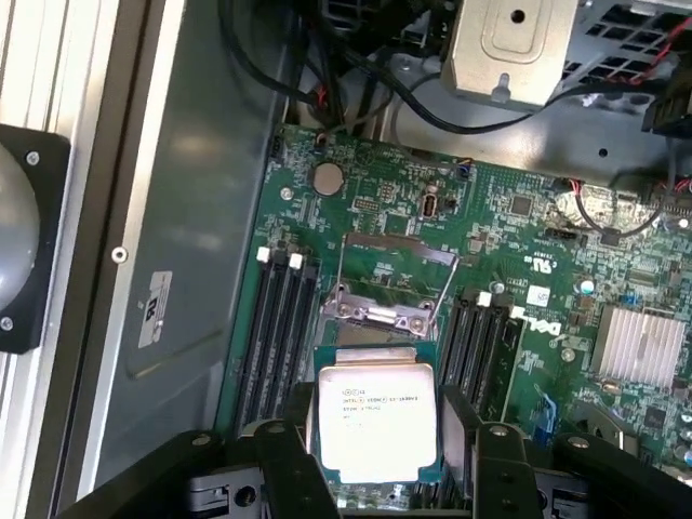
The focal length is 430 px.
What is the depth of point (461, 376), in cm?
26.7
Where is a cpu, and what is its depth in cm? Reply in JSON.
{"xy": [376, 422], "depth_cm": 14.0}
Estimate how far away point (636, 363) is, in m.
0.254
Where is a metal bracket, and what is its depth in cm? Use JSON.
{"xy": [508, 49], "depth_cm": 18.3}
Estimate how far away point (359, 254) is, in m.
0.273
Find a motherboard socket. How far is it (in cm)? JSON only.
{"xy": [373, 313], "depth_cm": 26.4}
